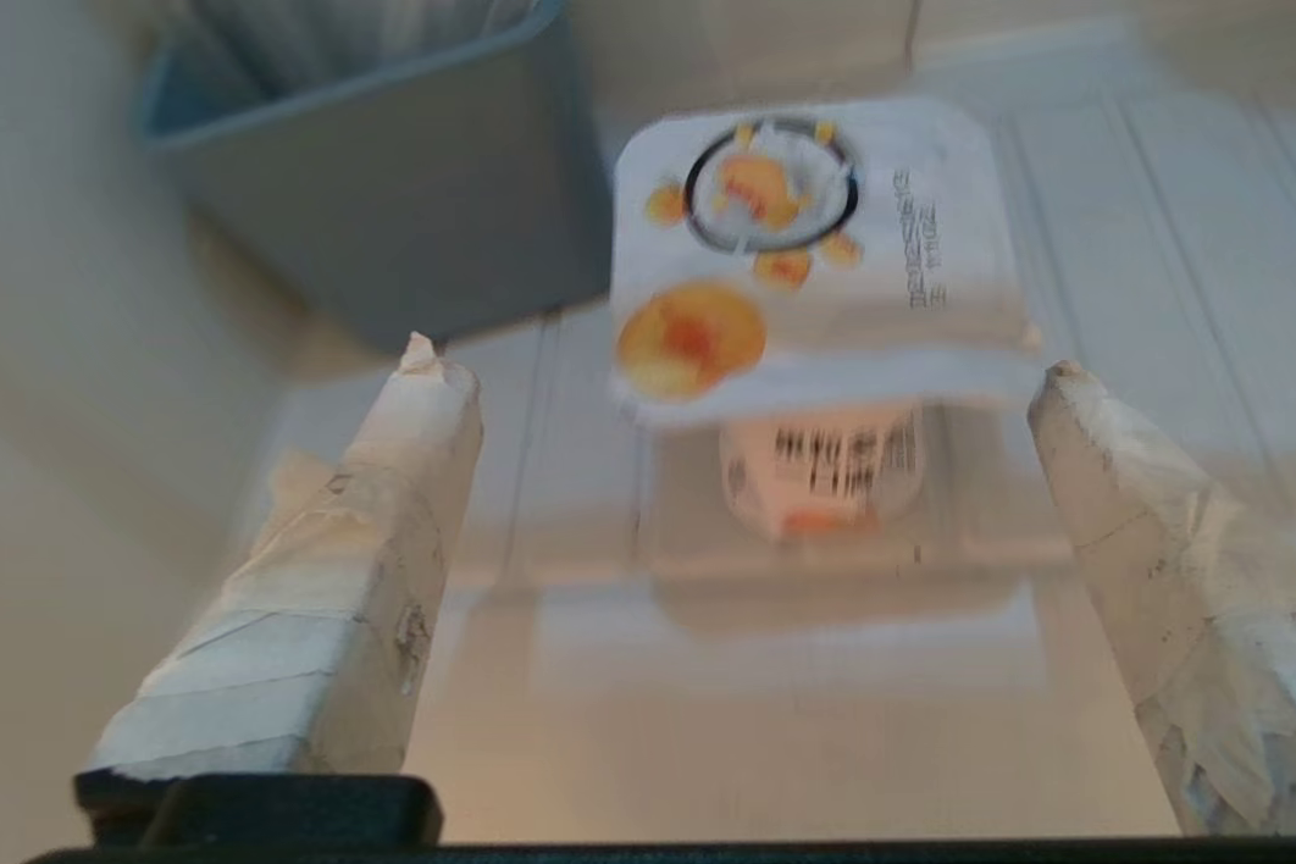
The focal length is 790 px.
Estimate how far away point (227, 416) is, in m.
0.259
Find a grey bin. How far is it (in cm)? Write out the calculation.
Position in the image: (404, 183)
Edge pixels: (204, 209), (601, 157)
Size in pixels = √((601 - 204)² + (209 - 157)²) = 400 px
True size ≈ 11.5 cm
Distance from the camera = focal length × true size / size in pixels = 790 × 11.5 / 400 = 22.7 cm
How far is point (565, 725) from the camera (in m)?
0.215
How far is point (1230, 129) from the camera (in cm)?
27.0
